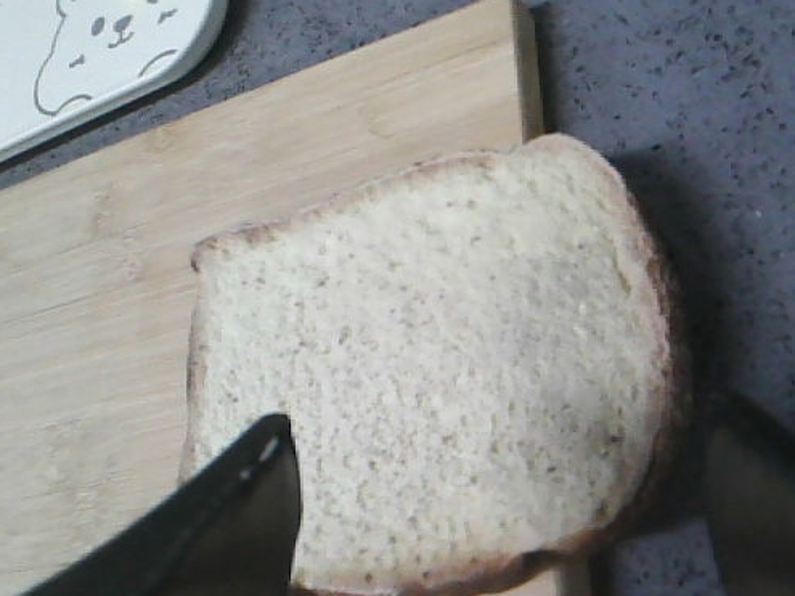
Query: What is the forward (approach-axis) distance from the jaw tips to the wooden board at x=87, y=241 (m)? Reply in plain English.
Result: The forward distance from the fingertips along the approach axis to the wooden board at x=87, y=241 is 0.181 m.
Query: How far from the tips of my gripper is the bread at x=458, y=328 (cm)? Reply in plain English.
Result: Straight-line range from the fingertips to the bread at x=458, y=328: 7.5 cm.
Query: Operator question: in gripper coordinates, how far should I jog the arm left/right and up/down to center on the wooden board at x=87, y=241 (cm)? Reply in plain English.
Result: The sideways and vertical offset from the gripper's axis to the wooden board at x=87, y=241 is 15.5 cm left and 3.2 cm down.
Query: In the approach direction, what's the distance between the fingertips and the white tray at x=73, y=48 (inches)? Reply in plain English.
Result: Along the tool axis, the white tray at x=73, y=48 sits beyond the tool tip by 11.4 in.
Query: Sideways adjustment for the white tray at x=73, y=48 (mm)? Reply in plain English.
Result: The arm's lateral step to align the jaws with the white tray at x=73, y=48 is 205 mm left.
